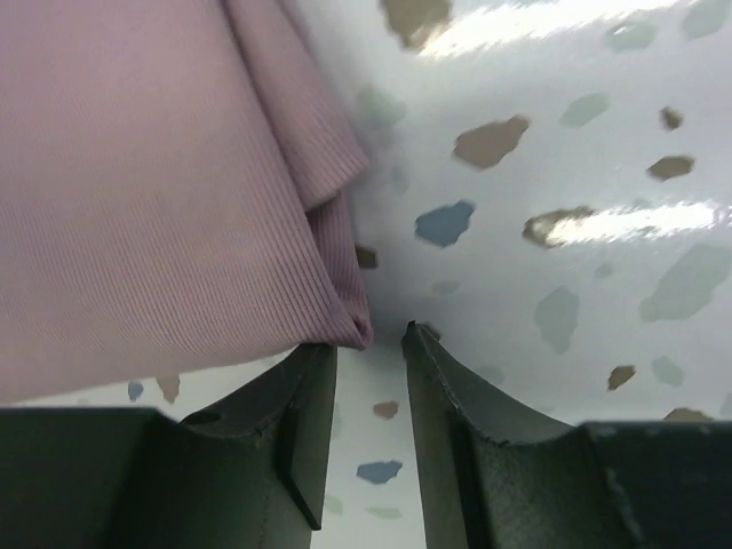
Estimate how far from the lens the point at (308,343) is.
0.128m
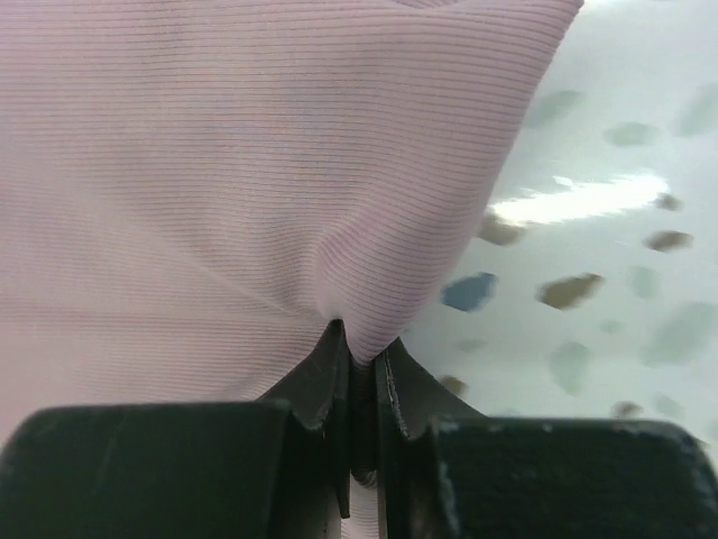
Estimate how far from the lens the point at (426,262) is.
0.132m
